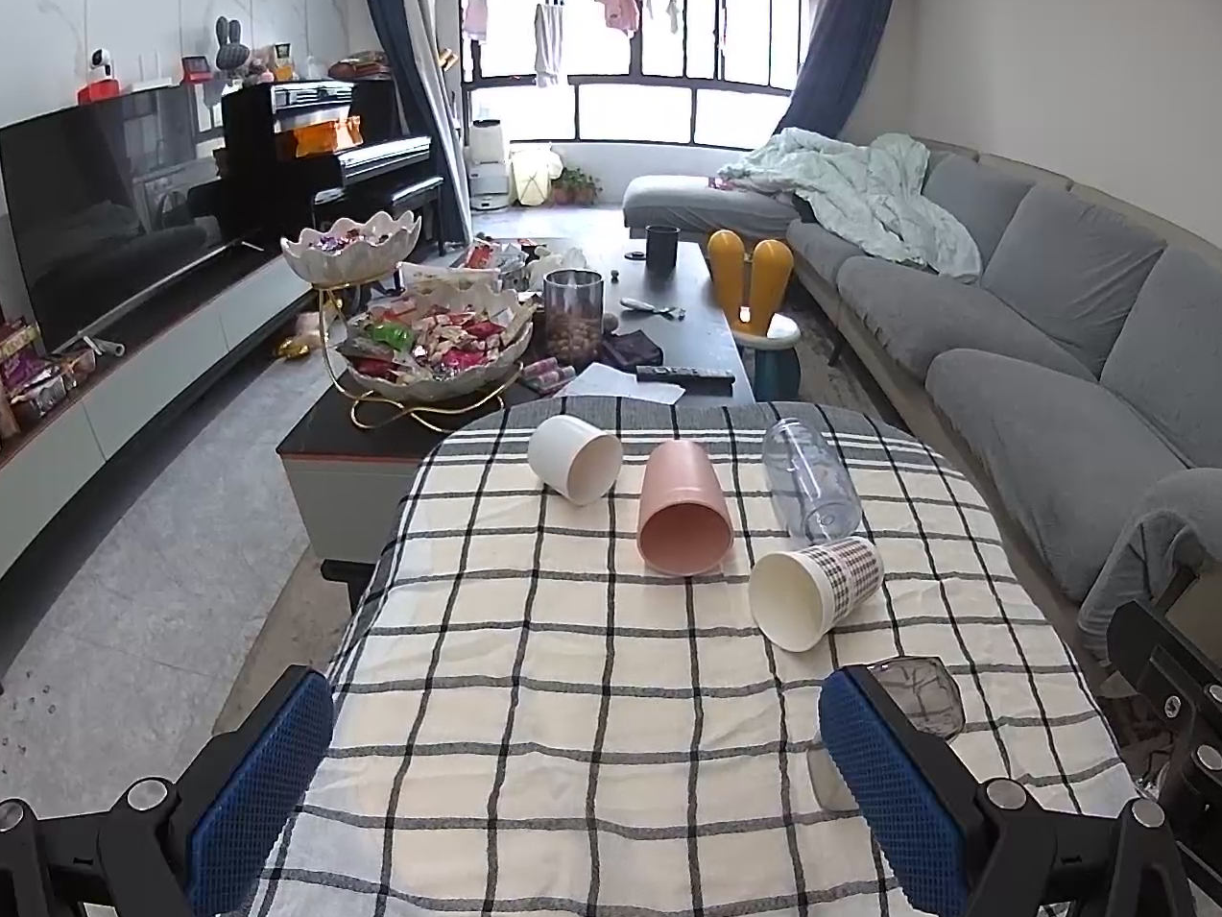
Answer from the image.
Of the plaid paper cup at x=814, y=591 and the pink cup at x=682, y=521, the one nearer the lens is the plaid paper cup.
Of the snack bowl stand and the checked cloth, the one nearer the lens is the checked cloth.
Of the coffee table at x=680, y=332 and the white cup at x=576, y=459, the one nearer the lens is the white cup.
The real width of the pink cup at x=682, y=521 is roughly 3 in.
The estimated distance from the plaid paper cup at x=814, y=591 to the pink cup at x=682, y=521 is 5 in.
